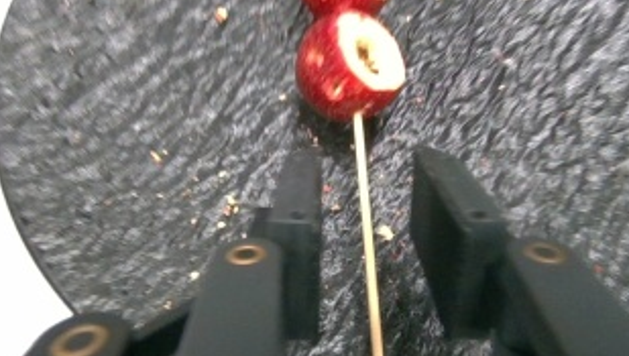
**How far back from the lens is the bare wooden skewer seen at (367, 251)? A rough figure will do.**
12 centimetres

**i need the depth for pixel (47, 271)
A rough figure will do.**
11 centimetres

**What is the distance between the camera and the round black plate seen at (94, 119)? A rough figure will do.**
13 centimetres

